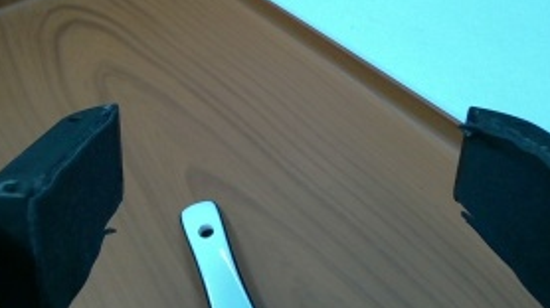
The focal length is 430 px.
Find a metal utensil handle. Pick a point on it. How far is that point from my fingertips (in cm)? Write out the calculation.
Where the fingertips would meet: pixel (280, 119), depth: about 11.2 cm
Metal utensil handle: pixel (224, 277), depth: about 16.5 cm
Ahead = object depth - fingertip depth = 16.5 - 11.2 = 5.3 cm
Right of the fingertips: about -1.7 cm
Down from the fingertips: about 6.4 cm
Straight-line distance = sqrt(ahead^2 + right^2 + down^2) = sqrt(5.3^2 + (-1.7)^2 + 6.4^2) = 8.5 cm
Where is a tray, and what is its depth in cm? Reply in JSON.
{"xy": [272, 129], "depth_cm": 23.1}
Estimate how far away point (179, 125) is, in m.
0.24
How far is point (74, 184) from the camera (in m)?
0.07
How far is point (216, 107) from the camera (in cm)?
24.6
